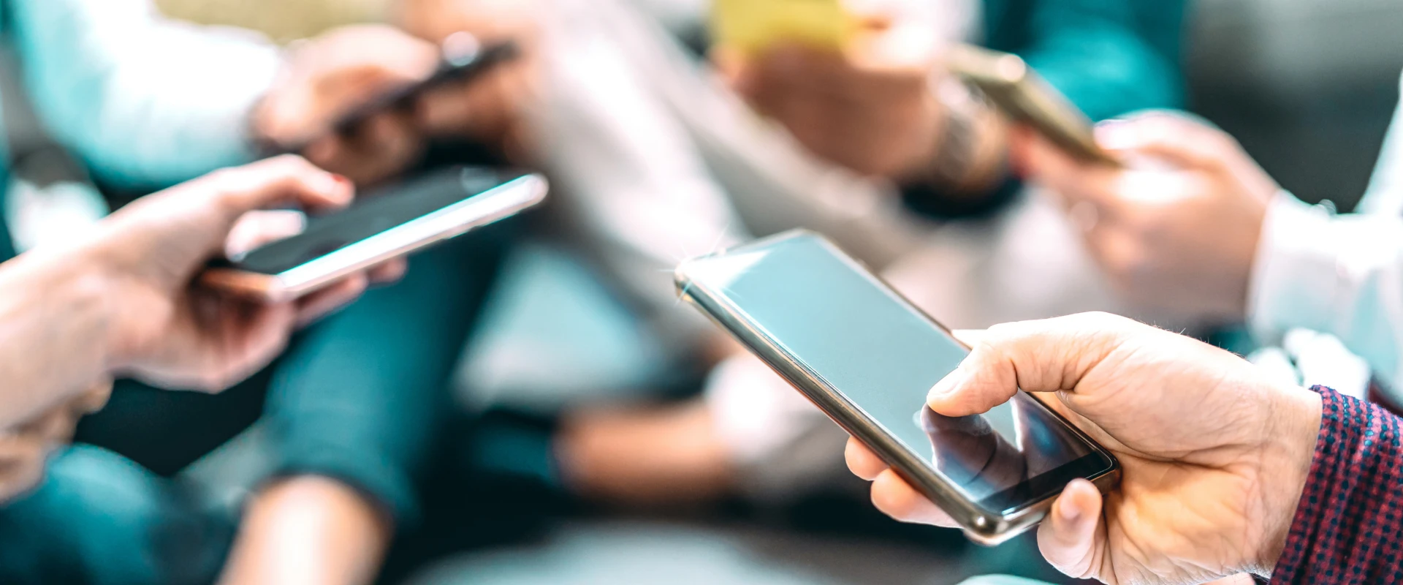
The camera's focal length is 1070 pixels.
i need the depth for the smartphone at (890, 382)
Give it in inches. 12.8 in.
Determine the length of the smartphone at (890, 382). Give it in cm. 14.0 cm.
